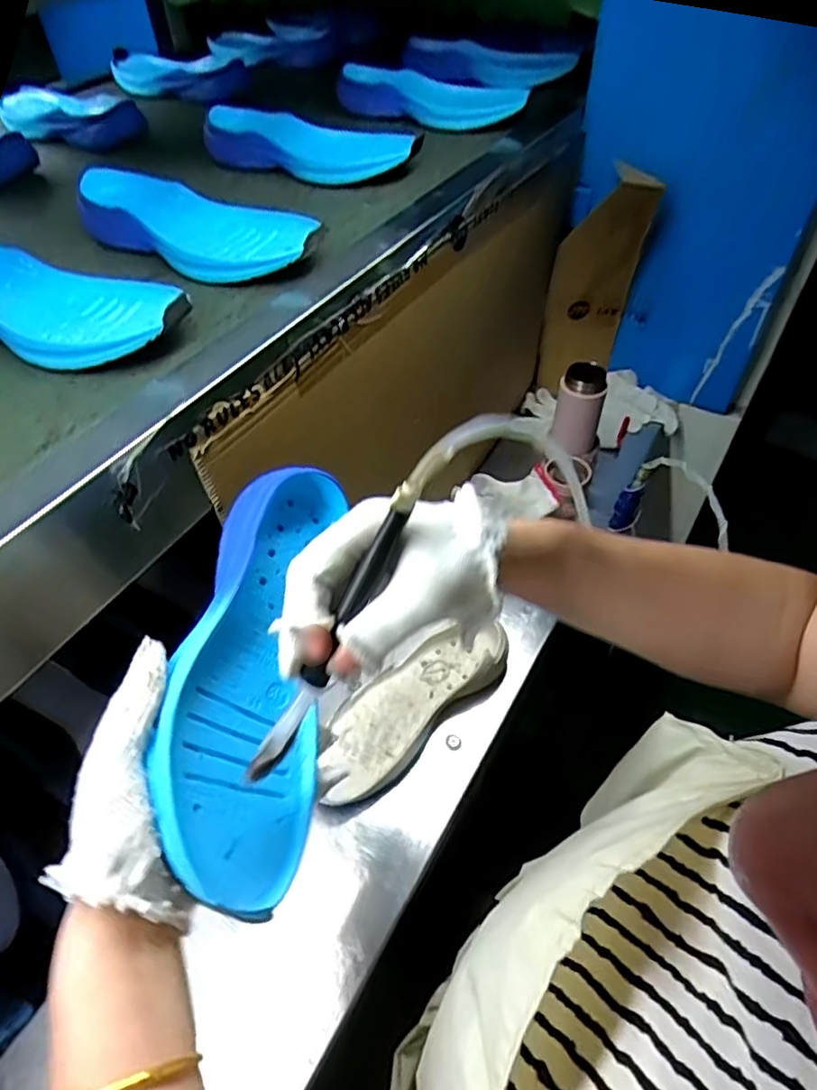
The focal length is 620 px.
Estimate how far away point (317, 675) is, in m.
0.29
